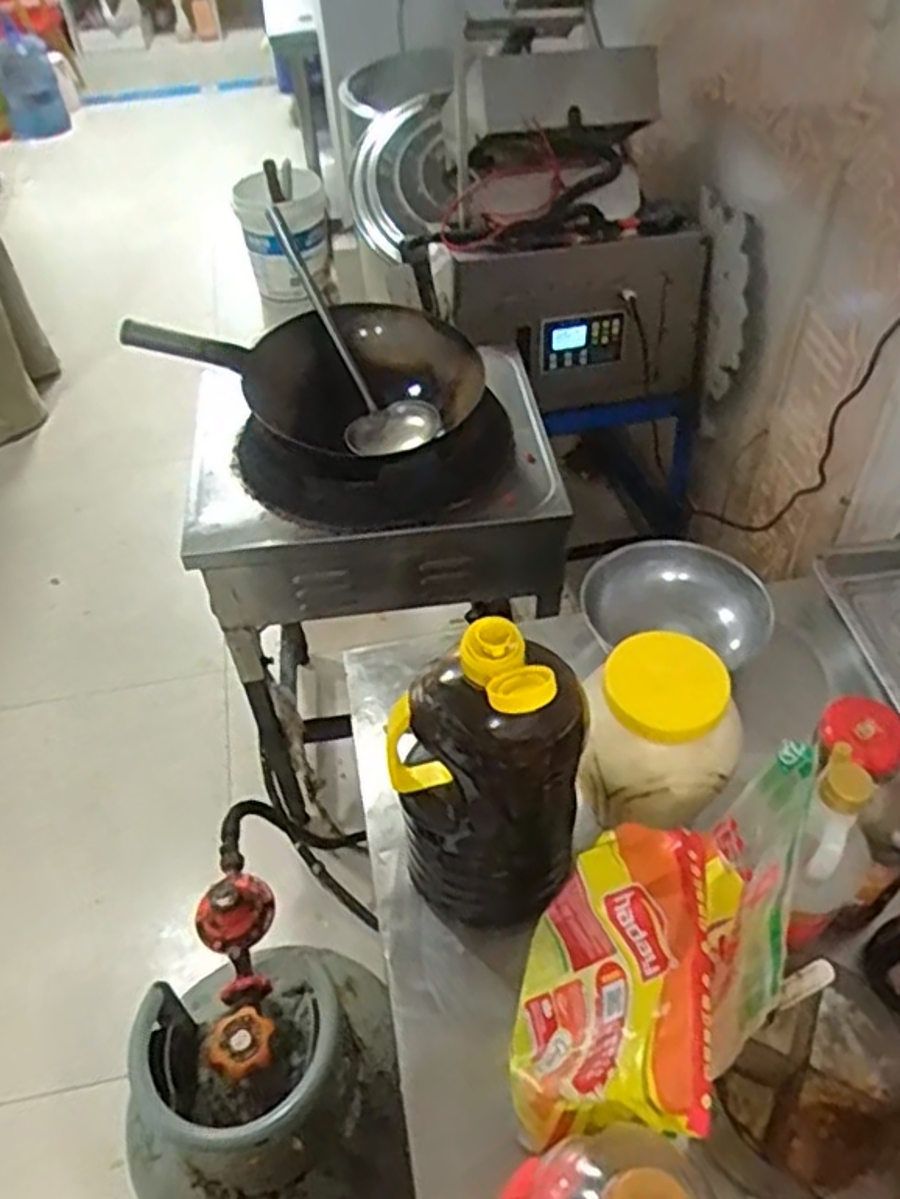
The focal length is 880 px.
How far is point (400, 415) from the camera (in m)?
1.048
